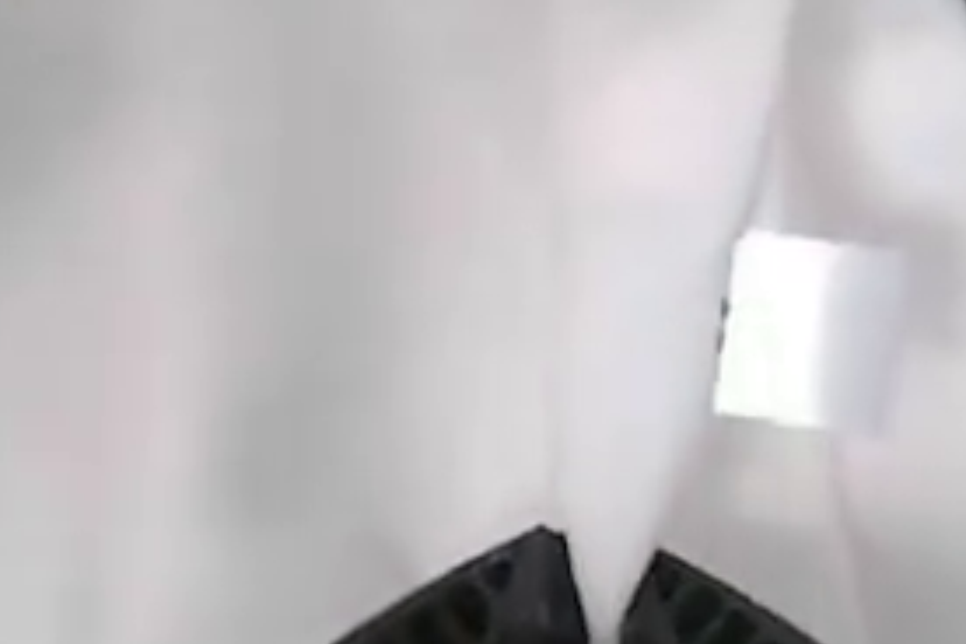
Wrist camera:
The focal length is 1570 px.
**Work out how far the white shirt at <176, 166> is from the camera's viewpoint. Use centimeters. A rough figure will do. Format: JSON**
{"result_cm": 14}

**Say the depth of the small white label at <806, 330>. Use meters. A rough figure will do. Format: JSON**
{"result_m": 0.14}

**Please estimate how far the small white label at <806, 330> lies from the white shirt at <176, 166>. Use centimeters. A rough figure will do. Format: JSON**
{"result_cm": 6}

